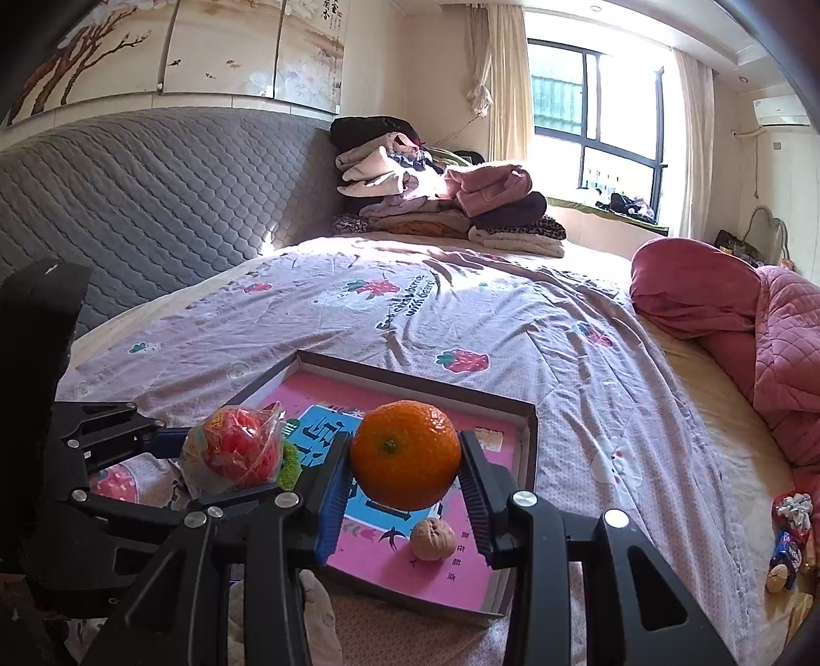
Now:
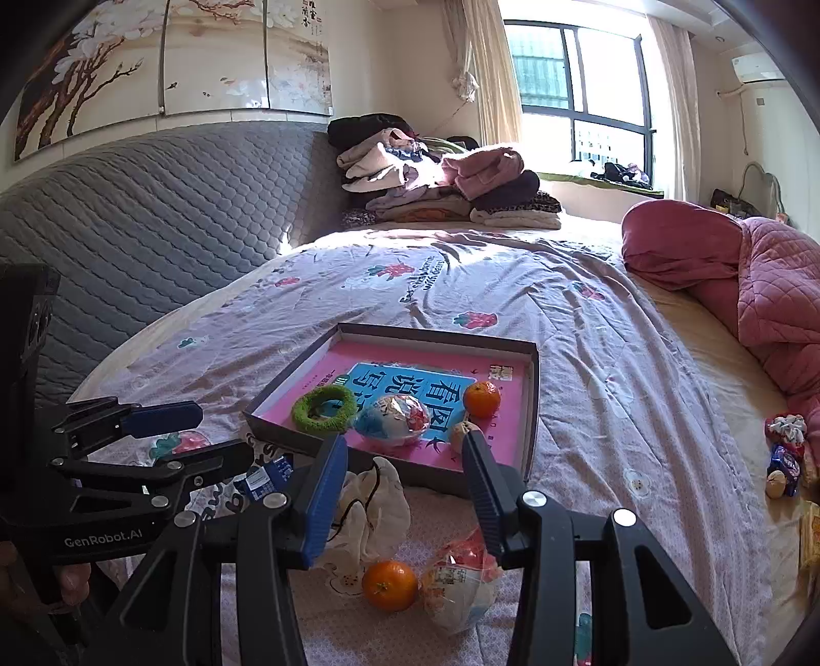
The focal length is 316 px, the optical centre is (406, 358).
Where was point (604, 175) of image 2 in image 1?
[609, 205]
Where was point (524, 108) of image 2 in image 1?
[536, 129]
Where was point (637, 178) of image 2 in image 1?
[642, 212]
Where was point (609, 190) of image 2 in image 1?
[613, 221]
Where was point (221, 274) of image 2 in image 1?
[193, 270]
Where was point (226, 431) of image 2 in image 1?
[155, 470]
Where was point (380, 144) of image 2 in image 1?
[382, 148]
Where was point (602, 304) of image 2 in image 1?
[610, 352]
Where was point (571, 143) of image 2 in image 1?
[579, 170]
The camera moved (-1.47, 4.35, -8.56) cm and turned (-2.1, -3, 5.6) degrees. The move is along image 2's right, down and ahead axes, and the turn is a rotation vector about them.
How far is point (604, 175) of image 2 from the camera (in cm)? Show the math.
In image 1: (609, 205)
Lens distortion: too large to triangulate
Estimated depth ≈ 210.3 cm
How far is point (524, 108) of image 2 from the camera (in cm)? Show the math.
In image 1: (536, 129)
Lens distortion: too large to triangulate
Estimated depth ≈ 233.0 cm
